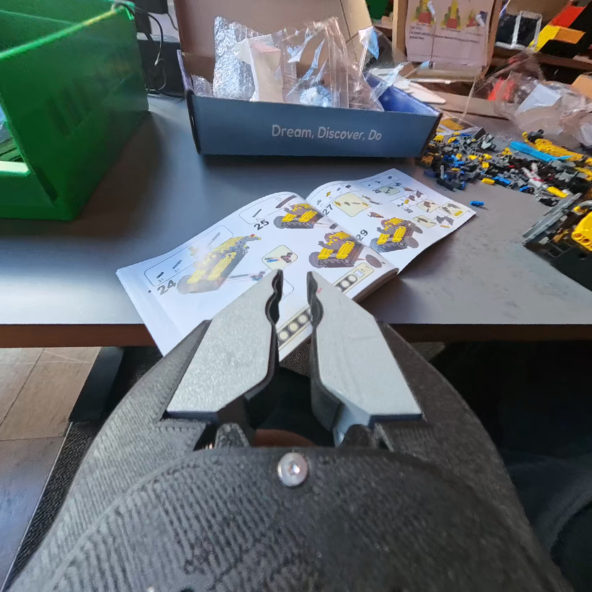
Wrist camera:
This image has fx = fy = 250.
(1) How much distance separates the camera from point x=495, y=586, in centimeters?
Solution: Point x=495, y=586 sits about 3.7 centimeters away.
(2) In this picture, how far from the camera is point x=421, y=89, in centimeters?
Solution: It's about 67.0 centimeters away.
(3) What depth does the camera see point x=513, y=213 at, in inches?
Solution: About 12.8 inches.
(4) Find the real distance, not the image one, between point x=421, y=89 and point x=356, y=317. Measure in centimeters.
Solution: My estimate is 86.5 centimeters.
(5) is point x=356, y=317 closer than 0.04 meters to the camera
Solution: Nope.
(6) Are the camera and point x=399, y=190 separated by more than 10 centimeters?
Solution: Yep.
